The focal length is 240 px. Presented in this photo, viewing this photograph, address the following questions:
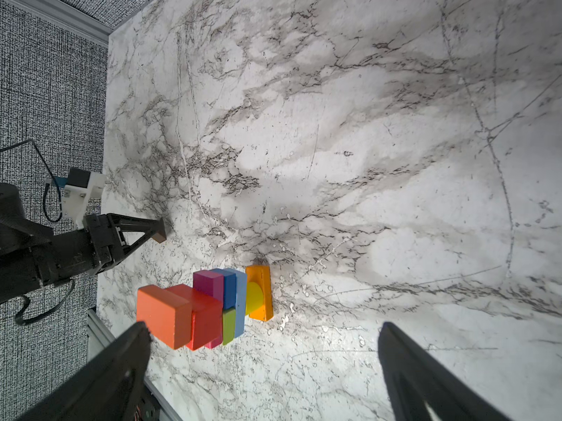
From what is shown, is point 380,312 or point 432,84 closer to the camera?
point 432,84

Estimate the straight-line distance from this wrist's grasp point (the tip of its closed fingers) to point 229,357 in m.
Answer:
0.283

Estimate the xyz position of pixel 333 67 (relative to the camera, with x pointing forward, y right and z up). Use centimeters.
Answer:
(23.8, 5.2, 13.6)

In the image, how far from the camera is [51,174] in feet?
1.728

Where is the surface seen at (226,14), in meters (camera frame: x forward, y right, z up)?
(0.322, -0.078, 0.263)

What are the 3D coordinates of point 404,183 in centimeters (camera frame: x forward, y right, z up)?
(20.7, 10.4, 2.2)

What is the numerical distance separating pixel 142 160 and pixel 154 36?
0.752 feet

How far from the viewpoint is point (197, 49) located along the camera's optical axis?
36.0cm

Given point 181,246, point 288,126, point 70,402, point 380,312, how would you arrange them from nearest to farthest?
point 70,402 → point 380,312 → point 288,126 → point 181,246

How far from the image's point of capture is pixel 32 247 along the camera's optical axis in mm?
263

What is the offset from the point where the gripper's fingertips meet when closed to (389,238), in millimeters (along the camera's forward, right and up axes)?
(119, 102, 24)

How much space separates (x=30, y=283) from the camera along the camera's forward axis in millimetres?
262

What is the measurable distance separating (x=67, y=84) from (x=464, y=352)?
887 millimetres

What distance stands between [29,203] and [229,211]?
58.4 centimetres

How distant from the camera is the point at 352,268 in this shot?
0.766ft

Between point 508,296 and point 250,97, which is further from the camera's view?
point 250,97

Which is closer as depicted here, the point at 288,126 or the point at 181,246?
the point at 288,126

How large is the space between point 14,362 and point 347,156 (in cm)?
89.2

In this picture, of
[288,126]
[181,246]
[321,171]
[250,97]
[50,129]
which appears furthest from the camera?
[50,129]

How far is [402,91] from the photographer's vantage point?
20.5 cm

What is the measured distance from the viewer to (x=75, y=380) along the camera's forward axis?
0.208 feet

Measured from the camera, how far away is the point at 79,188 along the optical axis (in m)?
0.321

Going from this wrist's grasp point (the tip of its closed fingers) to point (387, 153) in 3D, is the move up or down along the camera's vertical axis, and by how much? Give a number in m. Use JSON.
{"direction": "up", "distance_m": 0.095}

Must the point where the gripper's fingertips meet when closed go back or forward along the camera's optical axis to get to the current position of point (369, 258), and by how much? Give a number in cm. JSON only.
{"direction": "forward", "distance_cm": 12.9}

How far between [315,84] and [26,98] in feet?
2.297

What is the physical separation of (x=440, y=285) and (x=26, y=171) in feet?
2.696

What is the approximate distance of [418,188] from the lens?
201 mm
